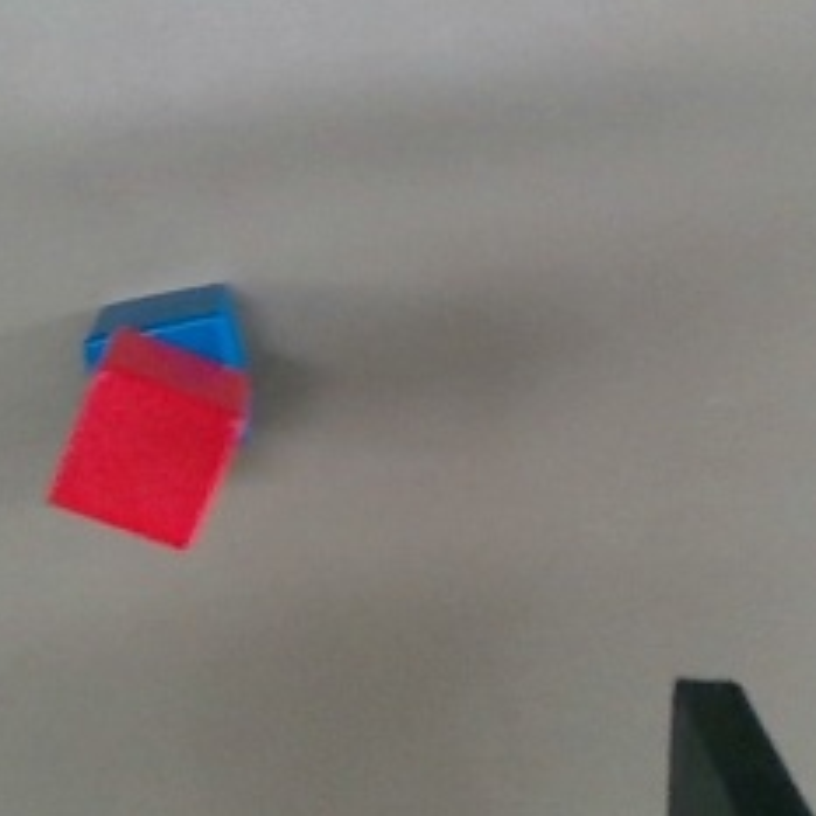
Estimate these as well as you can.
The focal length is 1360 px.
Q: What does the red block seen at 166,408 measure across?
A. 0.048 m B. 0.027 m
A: A
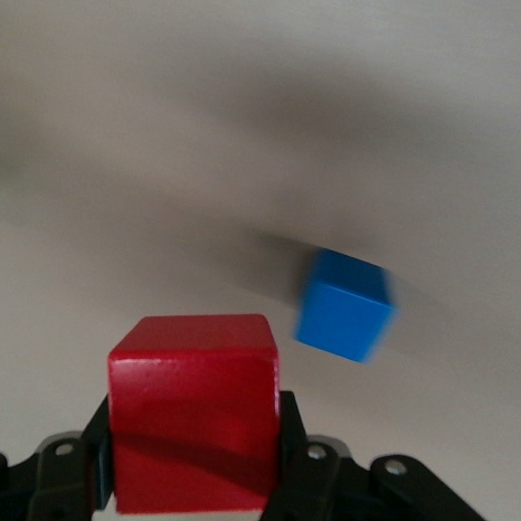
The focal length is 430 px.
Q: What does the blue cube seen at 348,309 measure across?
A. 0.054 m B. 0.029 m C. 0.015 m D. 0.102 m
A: A
